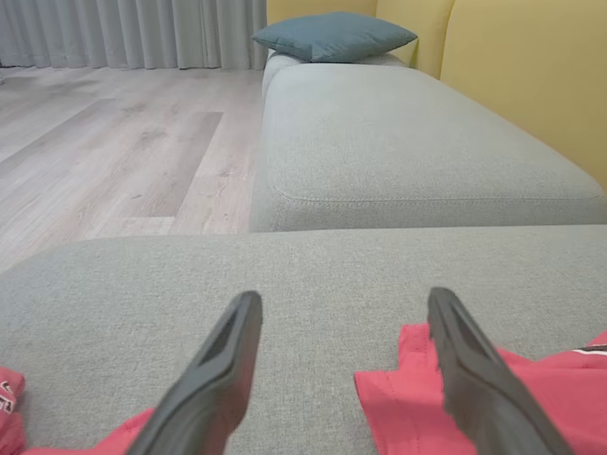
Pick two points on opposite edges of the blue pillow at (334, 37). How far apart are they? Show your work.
True size ≈ 65.7 cm
Edge pixels: (252, 37), (416, 37)
Size in the image = 416 − 252 = 164 px
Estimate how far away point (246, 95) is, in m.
2.616
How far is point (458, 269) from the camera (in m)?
0.373
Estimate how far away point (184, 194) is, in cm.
137.4
